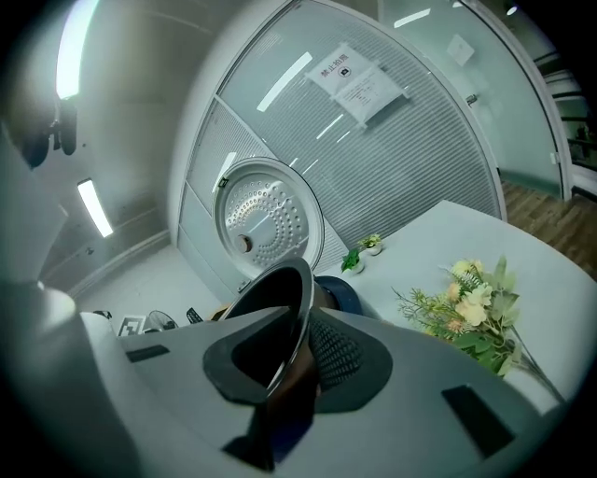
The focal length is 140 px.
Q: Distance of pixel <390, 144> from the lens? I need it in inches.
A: About 23 in
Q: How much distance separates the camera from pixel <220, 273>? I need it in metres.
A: About 2.17 m
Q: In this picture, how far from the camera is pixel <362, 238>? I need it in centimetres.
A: About 91 cm
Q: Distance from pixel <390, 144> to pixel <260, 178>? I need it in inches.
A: About 31 in
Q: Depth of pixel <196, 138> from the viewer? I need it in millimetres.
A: About 1099 mm
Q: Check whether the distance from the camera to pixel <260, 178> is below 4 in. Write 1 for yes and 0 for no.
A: 0
